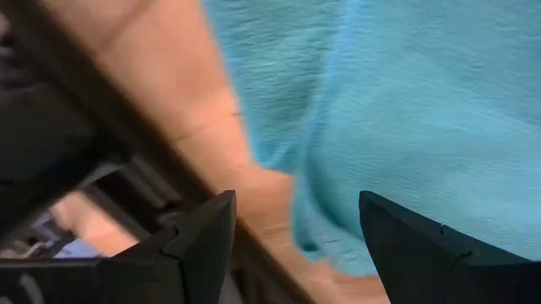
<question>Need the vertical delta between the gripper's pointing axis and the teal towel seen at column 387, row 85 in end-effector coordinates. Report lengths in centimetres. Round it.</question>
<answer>Shift 5 centimetres up to line up.</answer>
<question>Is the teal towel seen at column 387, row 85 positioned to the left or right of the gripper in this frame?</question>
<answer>Hmm, right.</answer>
